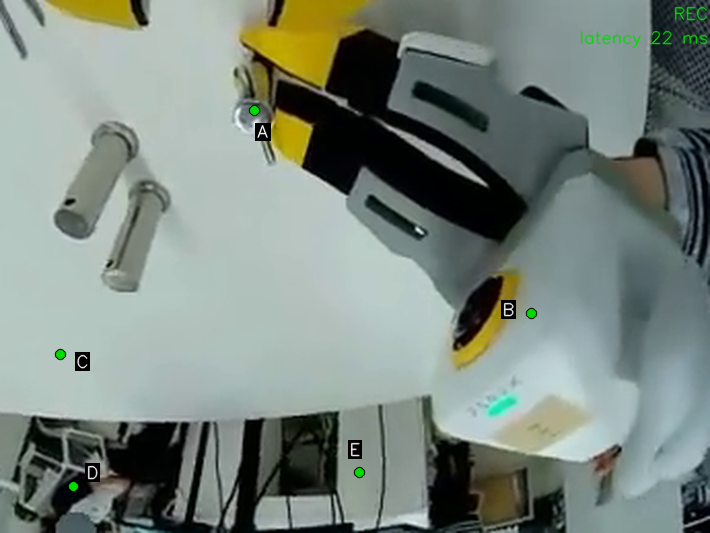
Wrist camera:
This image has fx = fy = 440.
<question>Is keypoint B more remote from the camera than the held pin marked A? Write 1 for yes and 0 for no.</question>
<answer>0</answer>
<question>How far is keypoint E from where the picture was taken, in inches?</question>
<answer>The depth is 70.7 in.</answer>
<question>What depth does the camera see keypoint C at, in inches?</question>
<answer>Around 15.4 in.</answer>
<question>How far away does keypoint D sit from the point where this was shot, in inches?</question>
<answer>Estimated at 72.0 in.</answer>
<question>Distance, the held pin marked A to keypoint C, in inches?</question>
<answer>It's about 16.3 in.</answer>
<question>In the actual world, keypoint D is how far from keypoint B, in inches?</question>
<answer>It comes to 103.0 in.</answer>
